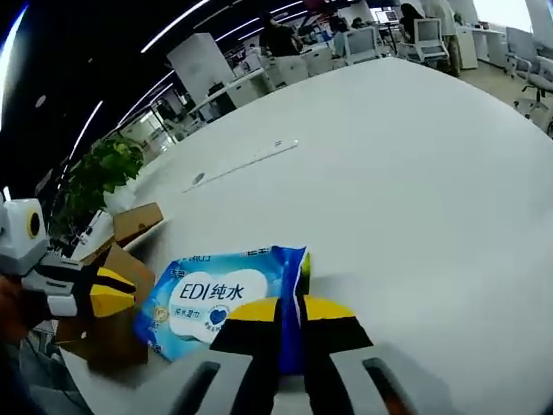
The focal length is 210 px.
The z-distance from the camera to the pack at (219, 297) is 16 cm.
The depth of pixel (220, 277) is 18 cm.
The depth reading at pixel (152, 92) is 463 cm.
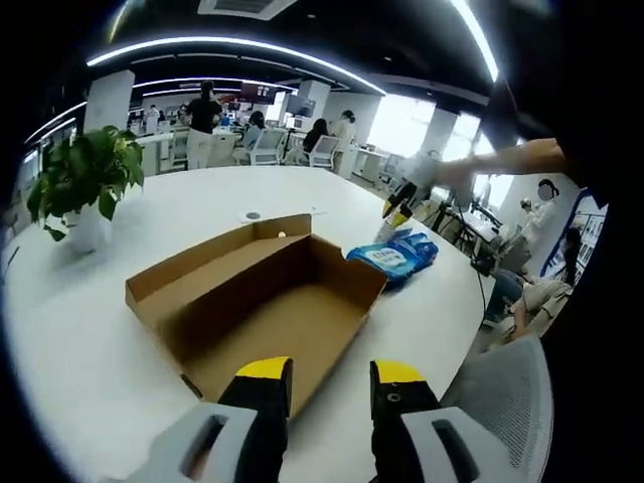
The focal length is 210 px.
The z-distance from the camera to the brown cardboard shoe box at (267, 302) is 33 cm.
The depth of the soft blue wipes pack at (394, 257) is 47 cm.
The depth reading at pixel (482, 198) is 146 cm.
